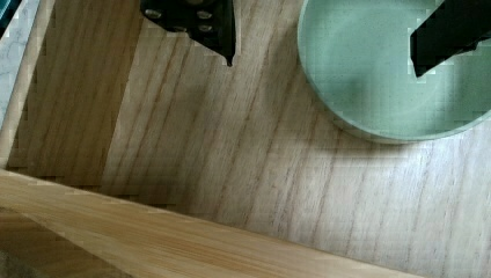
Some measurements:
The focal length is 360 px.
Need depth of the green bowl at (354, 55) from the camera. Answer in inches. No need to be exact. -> 9
